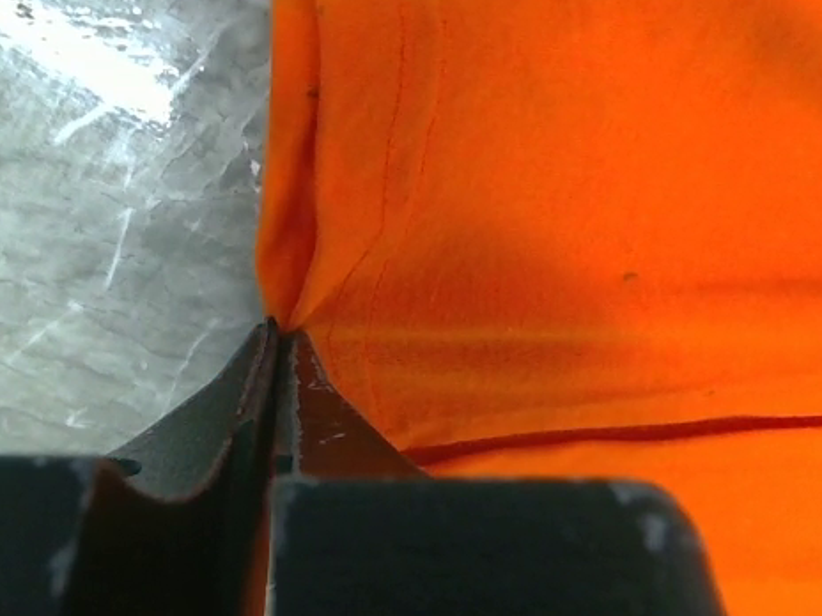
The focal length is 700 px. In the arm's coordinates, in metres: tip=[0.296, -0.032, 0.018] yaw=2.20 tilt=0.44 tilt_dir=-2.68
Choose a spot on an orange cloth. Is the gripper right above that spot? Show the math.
Orange cloth: at (569, 213)
Going straight down, the gripper lands at: (280, 325)
Error right in the image ≈ 0.059 m
Error up in the image ≈ 0.029 m
Image right, in the arm's axes = (cos(yaw), sin(yaw)) = (cos(2.20), sin(2.20)) = (-0.589, 0.808)
Image up, in the arm's axes = (-sin(yaw), cos(yaw)) = (-0.808, -0.589)
Move = error right × image right + error up × image up = 0.059 × (-0.589, 0.808) + 0.029 × (-0.808, -0.589) = (-0.058, 0.031) m
New position = tip + move = (0.296, -0.032) + (-0.058, 0.031) = (0.238, -0.001) m
Distance to move = √((-0.058)² + 0.031²) = 0.066 m
Lined up (within 0.02 m)? 0.066 ≥ 0.02, so no
